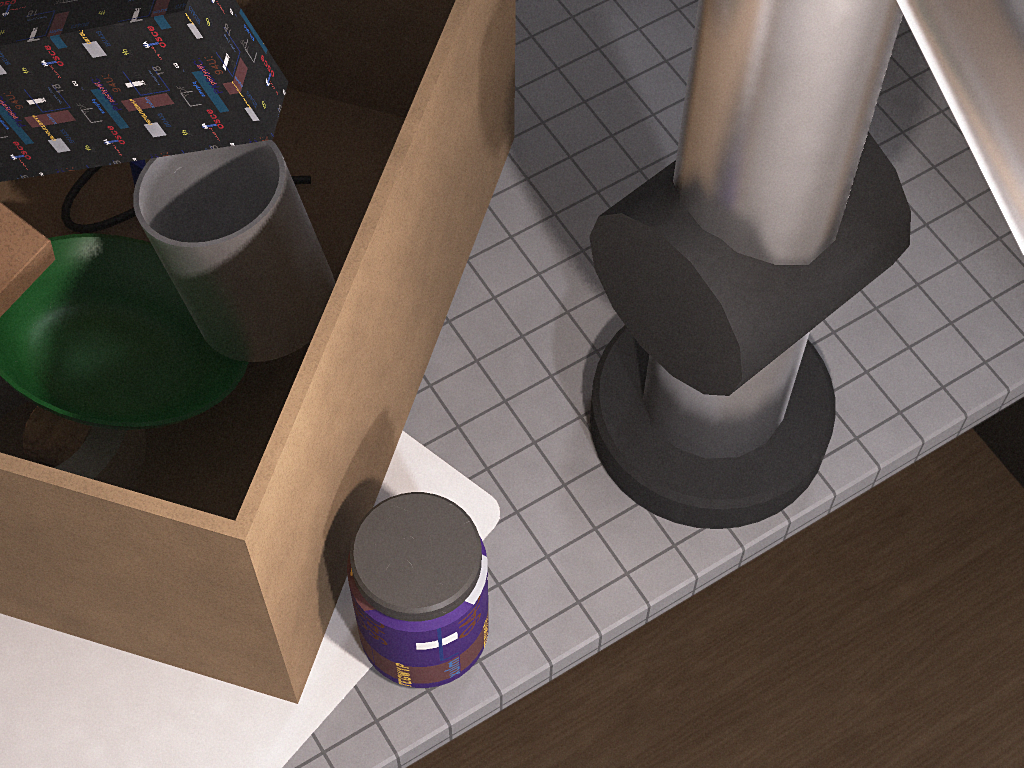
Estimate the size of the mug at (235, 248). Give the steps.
Physical size ~ 12.1 cm
Opposite edges: (195, 152), (281, 356)
Apparent size = sqrt((281 - 195)**2 + (356 - 152)**2) = 221 px
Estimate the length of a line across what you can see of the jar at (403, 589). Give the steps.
Physical size ~ 6.9 cm
Opposite edges: (350, 591), (487, 588)
Apparent size = sqrt((487 - 350)**2 + (591 - 588)**2) = 137 px
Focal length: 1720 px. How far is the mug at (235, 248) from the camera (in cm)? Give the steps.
Depth = focal length * physical size / apparent size = 1720 * 12.1 / 221 = 94.2 cm
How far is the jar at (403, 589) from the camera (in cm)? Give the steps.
Depth = focal length * physical size / apparent size = 1720 * 6.9 / 137 = 86.6 cm
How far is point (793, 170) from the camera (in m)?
0.731
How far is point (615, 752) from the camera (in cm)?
183.9
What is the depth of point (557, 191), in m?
1.102
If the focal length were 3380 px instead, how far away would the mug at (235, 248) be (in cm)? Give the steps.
Depth = focal length * physical size / apparent size = 3380 * 12.1 / 221 = 185.1 cm
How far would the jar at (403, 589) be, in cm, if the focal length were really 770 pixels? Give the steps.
Depth = focal length * physical size / apparent size = 770 * 6.9 / 137 = 38.8 cm
